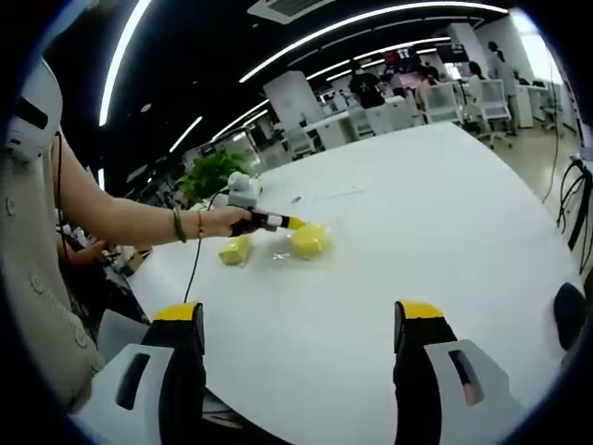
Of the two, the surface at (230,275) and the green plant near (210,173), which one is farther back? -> The green plant near (210,173).
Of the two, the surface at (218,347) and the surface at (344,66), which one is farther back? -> The surface at (344,66).
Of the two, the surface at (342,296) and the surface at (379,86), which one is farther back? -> The surface at (379,86).
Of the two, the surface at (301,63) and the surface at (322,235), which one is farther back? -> The surface at (301,63).
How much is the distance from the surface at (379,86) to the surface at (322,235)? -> Roughly 270.9 cm.
